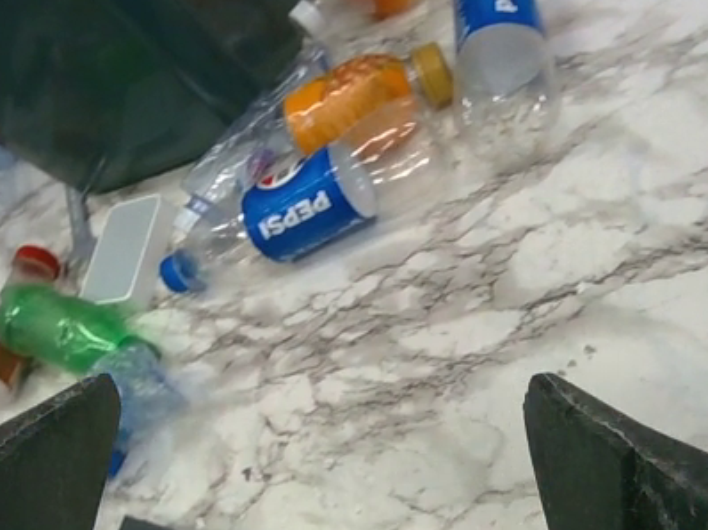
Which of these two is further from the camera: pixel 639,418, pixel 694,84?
pixel 694,84
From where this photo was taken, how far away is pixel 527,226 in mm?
418
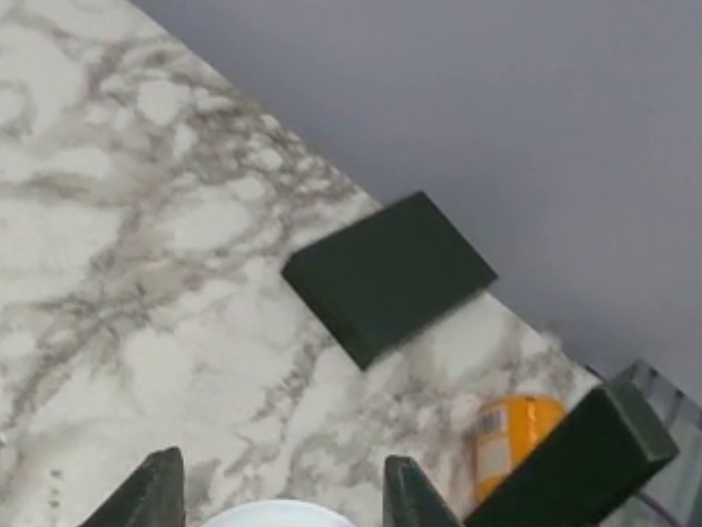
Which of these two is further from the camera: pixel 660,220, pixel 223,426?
pixel 660,220
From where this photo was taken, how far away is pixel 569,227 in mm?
735
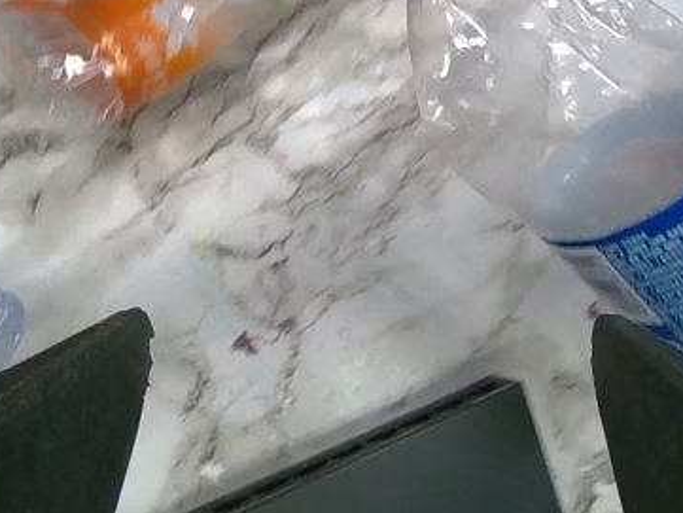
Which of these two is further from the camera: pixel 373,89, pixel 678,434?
pixel 373,89
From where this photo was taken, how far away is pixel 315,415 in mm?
279
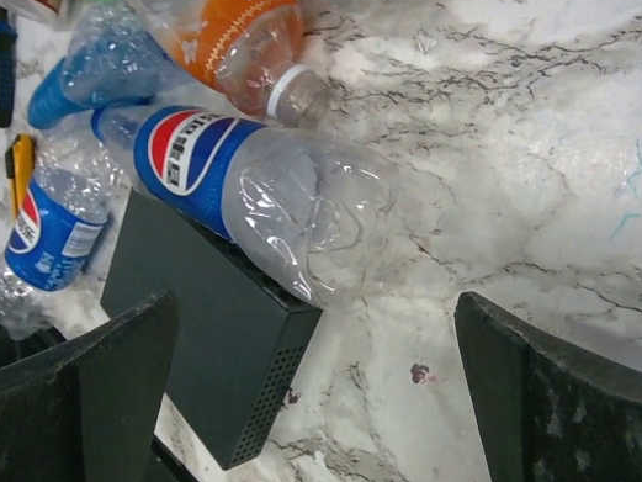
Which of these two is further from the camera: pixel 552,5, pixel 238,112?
pixel 238,112
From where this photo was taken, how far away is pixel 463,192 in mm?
192
